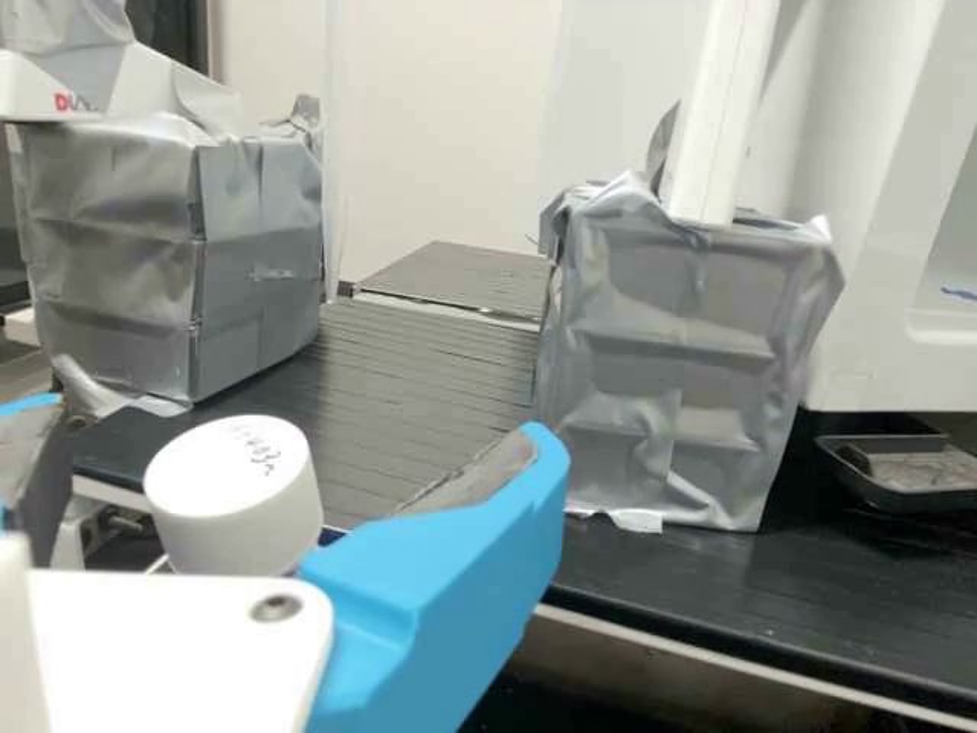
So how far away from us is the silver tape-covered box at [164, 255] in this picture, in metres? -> About 0.273 meters.
